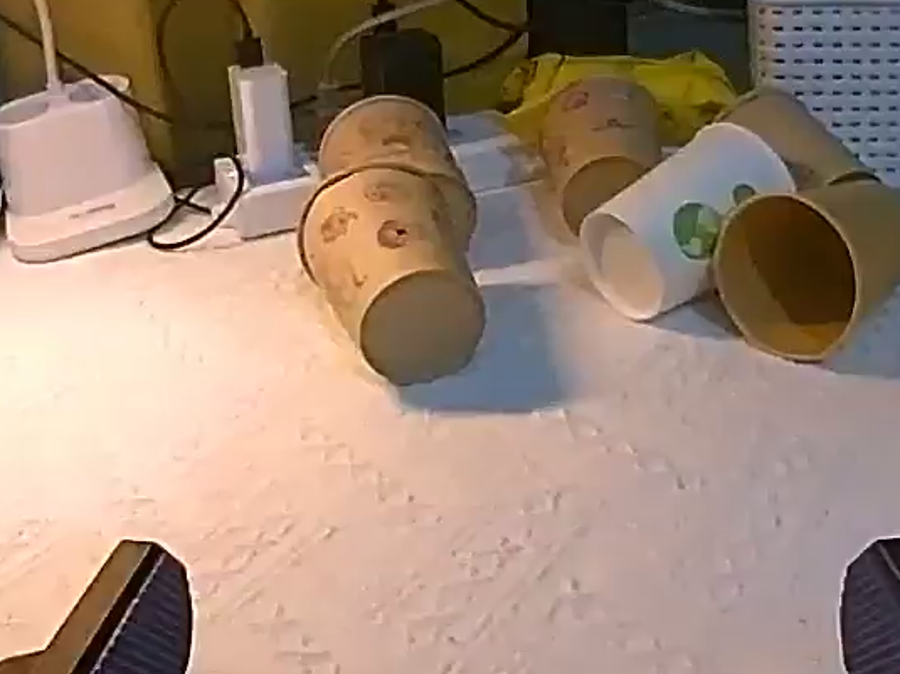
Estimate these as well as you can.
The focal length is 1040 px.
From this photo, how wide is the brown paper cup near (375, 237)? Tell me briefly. Maybe 0.059 metres.
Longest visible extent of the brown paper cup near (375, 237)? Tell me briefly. About 0.097 metres.
